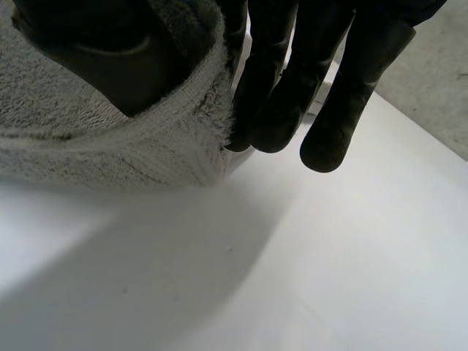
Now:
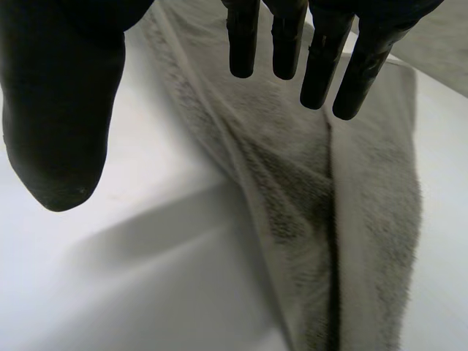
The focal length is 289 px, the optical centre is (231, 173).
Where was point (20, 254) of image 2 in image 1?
out of view
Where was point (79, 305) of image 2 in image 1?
out of view
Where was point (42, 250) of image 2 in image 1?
out of view
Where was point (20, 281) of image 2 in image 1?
out of view
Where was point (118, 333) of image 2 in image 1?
out of view
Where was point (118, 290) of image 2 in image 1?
out of view
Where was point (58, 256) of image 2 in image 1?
out of view
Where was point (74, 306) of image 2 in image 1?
out of view
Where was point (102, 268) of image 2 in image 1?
out of view
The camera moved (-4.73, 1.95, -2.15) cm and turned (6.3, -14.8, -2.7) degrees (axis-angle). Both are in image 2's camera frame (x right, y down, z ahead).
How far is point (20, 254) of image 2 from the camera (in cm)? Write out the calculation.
Same point in image 1: out of view, so can't triangulate
Depth ≈ 20.9 cm
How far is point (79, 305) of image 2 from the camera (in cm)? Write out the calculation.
Same point in image 1: out of view, so can't triangulate
Depth ≈ 19.7 cm
